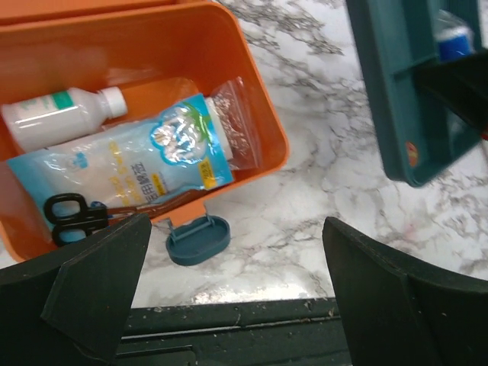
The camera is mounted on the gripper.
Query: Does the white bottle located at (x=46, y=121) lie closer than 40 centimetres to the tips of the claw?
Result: yes
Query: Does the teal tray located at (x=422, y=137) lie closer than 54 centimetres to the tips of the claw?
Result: yes
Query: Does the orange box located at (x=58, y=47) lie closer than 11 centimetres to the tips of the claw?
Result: no
